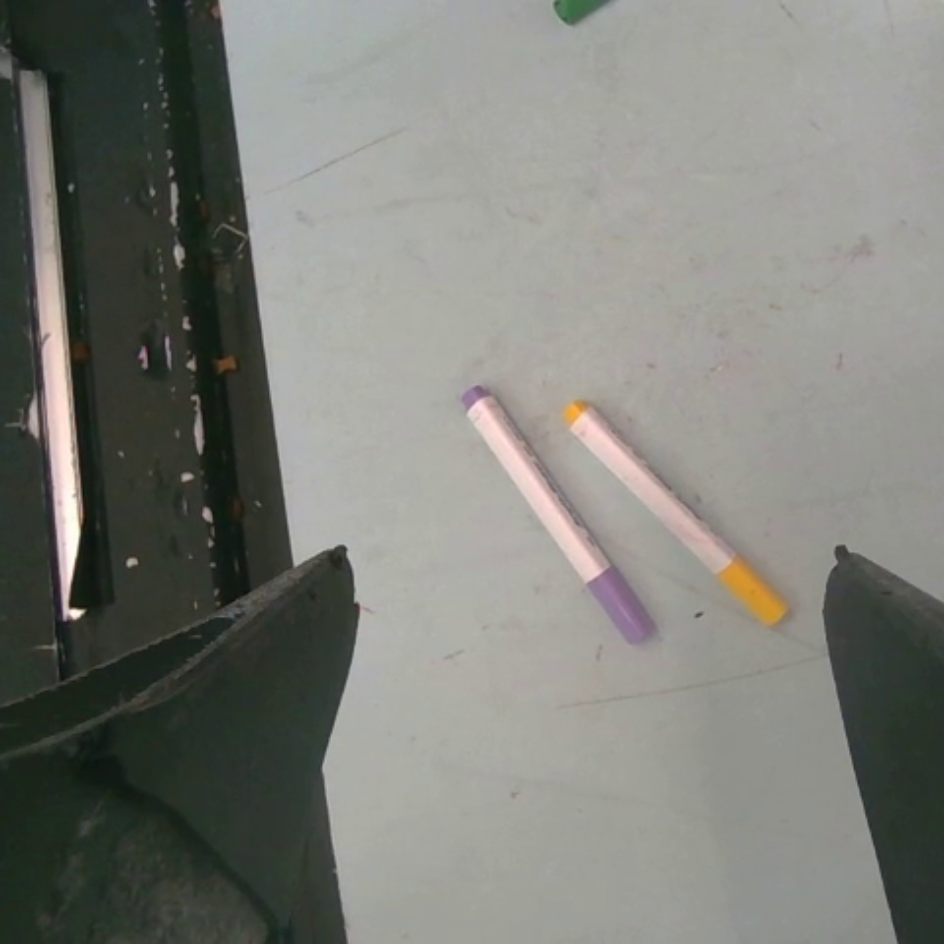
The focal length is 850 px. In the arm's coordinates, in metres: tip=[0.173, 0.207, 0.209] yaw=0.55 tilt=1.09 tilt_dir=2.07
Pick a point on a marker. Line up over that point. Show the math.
Marker: at (598, 575)
Spot straight below the gripper: (542, 608)
Error right in the picture ≈ 0.022 m
Error up in the picture ≈ 0.012 m
Picture right, in the arm's axes = (cos(yaw), sin(yaw)) = (cos(0.55), sin(0.55)) = (0.853, 0.523)
Picture up, in the arm's axes = (-sin(yaw), cos(yaw)) = (-0.523, 0.853)
Move = error right * picture right + error up * picture up = 0.022 * (0.853, 0.523) + 0.012 * (-0.523, 0.853) = (0.012, 0.022) m
Target = tip + move = (0.173, 0.207) + (0.012, 0.022) = (0.185, 0.229) m
Length of the move = sqrt(0.012^2 + 0.022^2) = 0.025 m
Lined up before moving (within 0.02 m)? 0.025 >= 0.02, so no
